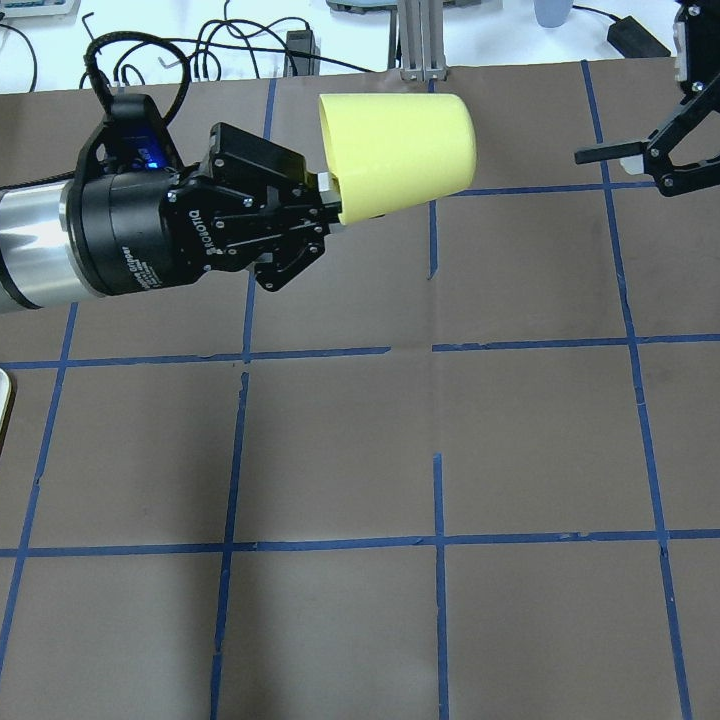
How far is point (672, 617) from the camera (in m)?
0.740
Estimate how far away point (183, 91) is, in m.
1.092
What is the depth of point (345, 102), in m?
0.391
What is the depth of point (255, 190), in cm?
43.5
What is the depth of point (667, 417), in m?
0.832
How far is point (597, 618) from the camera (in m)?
0.743
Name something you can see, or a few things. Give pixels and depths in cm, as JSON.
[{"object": "aluminium frame post", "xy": [422, 47], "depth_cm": 100.5}, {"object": "blue cup on desk", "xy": [551, 13], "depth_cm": 118.0}, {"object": "black power adapter", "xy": [627, 34], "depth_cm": 116.1}]
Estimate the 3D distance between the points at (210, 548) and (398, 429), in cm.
25.4
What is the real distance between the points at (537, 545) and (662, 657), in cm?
16.7
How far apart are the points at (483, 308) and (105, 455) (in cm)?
50.2
